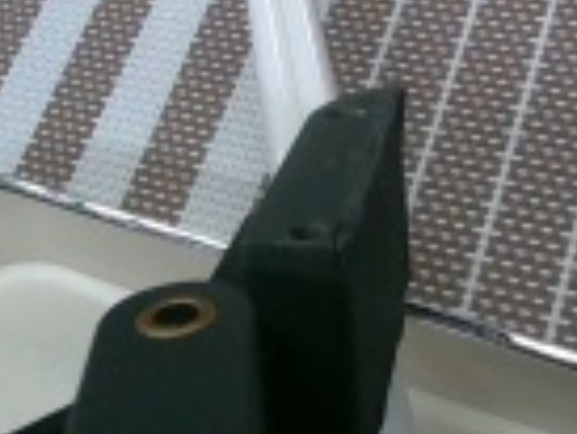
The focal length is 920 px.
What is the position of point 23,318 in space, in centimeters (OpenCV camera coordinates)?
(-3.9, 1.5, 15.5)

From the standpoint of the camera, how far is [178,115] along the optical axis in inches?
6.27

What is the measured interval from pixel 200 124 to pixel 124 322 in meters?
0.09

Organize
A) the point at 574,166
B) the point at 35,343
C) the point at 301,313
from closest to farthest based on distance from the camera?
1. the point at 301,313
2. the point at 574,166
3. the point at 35,343

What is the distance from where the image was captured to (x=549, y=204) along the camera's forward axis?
0.13 m

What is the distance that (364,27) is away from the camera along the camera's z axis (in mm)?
150

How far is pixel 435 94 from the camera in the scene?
0.14 meters

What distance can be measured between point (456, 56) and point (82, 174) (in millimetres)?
65

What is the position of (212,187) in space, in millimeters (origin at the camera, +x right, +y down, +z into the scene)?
(-11, -5, 152)

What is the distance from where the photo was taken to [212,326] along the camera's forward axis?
72 millimetres

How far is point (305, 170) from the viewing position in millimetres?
86

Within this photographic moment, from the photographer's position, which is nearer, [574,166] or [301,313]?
[301,313]

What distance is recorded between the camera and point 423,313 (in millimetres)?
110

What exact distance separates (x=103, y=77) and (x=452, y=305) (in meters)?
0.08

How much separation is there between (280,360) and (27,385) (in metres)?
0.08

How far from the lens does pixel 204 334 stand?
7.1 cm

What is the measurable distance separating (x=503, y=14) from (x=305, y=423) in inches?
3.33

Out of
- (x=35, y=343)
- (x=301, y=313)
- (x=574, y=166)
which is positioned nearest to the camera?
(x=301, y=313)

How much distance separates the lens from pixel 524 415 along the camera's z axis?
11.6 cm

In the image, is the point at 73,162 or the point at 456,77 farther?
the point at 73,162

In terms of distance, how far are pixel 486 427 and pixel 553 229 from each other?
0.094 ft

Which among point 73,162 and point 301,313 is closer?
point 301,313

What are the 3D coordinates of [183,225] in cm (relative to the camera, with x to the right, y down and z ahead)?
(-1.5, 0.1, 15.2)
